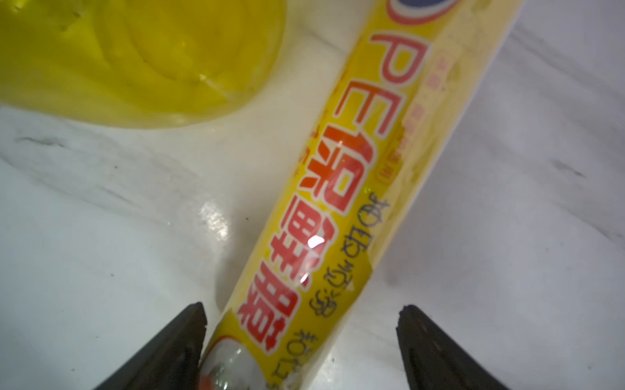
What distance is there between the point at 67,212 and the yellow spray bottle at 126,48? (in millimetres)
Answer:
71
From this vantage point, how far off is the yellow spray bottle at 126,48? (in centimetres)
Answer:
8.6
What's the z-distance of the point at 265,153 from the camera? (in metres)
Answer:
0.095
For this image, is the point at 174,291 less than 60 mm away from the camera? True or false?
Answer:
false
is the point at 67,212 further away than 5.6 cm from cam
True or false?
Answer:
true
